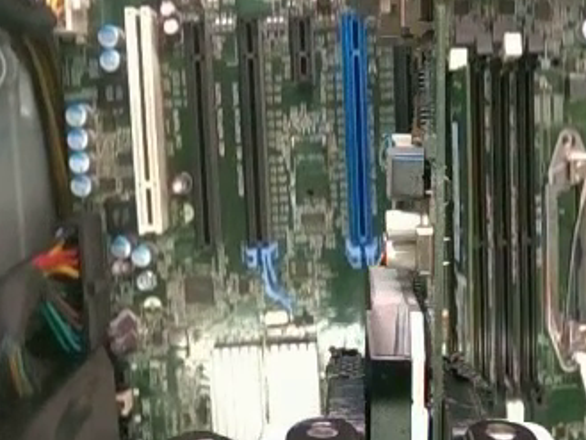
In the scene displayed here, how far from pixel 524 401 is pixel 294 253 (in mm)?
112

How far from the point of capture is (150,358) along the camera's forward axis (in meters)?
0.301

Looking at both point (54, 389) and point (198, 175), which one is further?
point (198, 175)

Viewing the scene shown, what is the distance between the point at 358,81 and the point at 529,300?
0.116m

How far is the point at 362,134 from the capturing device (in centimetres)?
27.8

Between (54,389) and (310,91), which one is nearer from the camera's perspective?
(54,389)

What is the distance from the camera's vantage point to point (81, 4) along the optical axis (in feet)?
0.864

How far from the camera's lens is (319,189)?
286mm

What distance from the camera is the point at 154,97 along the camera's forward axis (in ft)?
0.886

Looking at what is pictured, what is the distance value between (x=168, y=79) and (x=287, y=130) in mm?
51

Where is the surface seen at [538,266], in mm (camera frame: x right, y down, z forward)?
(103, 19, 287)

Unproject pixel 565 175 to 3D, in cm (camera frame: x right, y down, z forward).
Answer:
(11.3, -1.8, 28.0)

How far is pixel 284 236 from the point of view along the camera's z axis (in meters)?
0.290

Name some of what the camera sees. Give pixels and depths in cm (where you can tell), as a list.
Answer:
- gpu (398, 339)
- green motherboard (305, 81): 27.7 cm

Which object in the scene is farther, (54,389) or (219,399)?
(219,399)

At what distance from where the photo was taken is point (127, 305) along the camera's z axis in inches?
11.68

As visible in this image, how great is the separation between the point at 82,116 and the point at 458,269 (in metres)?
0.161

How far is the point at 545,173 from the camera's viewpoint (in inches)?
11.05
